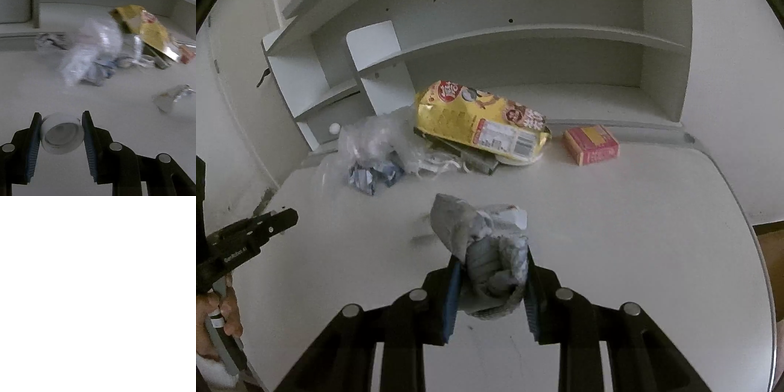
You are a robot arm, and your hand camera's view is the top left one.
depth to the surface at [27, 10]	25 cm
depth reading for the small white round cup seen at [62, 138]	11 cm
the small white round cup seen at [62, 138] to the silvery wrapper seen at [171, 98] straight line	19 cm
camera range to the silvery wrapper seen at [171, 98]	24 cm
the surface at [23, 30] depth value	26 cm
